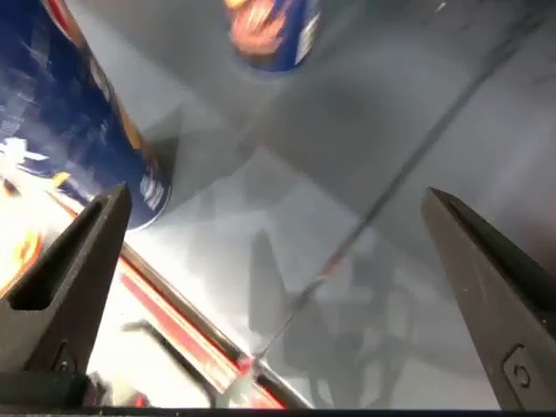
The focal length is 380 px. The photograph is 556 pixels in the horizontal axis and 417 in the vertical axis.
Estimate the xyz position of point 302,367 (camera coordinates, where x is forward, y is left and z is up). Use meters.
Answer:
(0.246, -0.016, -0.103)

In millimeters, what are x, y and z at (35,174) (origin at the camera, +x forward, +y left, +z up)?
(183, 123, 17)

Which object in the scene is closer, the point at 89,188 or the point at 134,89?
the point at 89,188

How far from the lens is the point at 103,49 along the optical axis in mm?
344

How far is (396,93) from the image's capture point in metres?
0.332

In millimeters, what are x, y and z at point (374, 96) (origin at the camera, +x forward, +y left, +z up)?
(330, -82, 96)

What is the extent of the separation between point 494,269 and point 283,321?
0.185 metres

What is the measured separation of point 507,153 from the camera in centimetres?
31.3

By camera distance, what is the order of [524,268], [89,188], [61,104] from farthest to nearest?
[89,188], [61,104], [524,268]

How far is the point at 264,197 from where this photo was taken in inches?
11.46

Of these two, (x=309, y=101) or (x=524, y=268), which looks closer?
(x=524, y=268)

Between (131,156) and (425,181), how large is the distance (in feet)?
0.712

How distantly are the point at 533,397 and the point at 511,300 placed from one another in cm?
1.9

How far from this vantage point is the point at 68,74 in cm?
15.6

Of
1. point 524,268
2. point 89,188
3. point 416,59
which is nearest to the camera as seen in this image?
point 524,268

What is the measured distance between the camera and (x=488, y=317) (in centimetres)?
9.2

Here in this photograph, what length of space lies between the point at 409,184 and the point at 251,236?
12.8cm

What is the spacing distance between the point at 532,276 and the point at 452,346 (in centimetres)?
19.2

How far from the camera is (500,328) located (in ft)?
0.286

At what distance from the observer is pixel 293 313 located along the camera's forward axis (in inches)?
10.19

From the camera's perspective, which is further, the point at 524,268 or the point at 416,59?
the point at 416,59

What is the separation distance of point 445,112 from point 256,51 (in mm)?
165

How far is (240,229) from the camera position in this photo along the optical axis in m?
0.280
